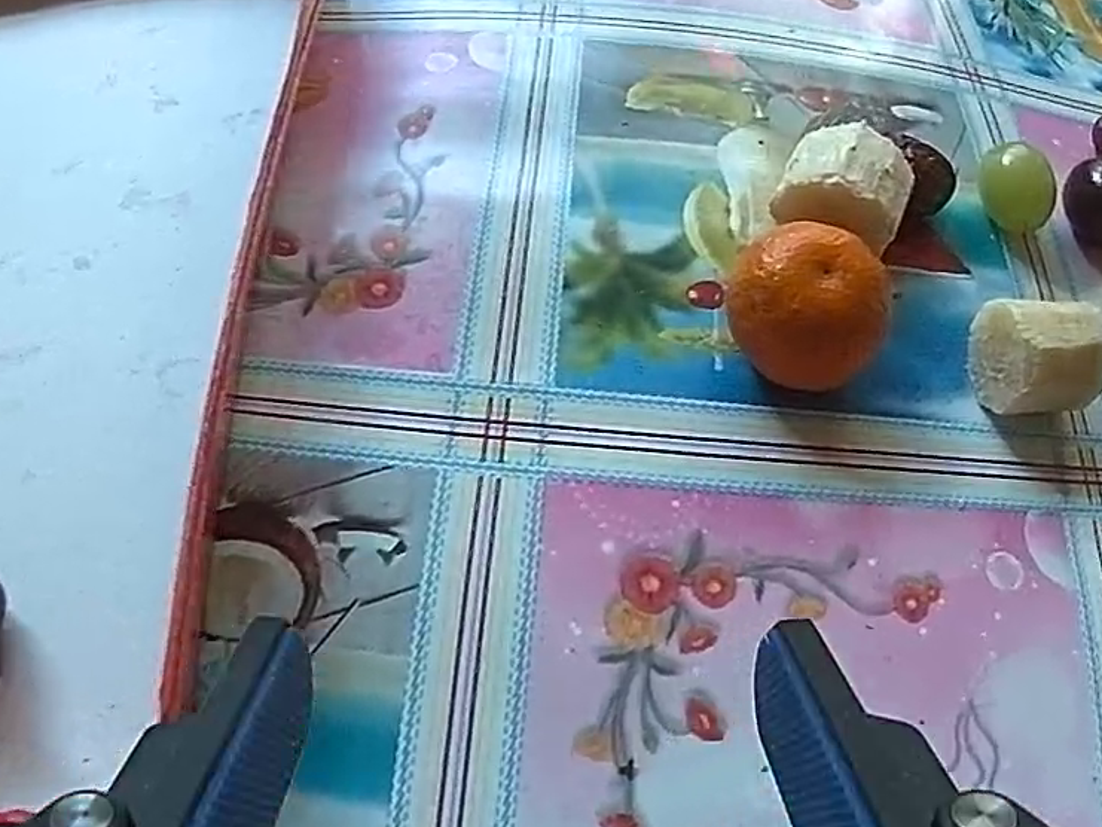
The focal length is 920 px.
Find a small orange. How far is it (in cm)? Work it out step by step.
Position in the image: (803, 287)
Endpoints: (807, 222), (807, 390)
Apparent span = 390 − 222 = 168 px
Real span ≈ 3.6 cm
Distance = focal length × real span / apparent span = 920 × 3.6 / 168 = 19.7 cm
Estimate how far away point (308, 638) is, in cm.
17.0
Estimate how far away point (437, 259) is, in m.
0.221
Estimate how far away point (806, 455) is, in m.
0.196
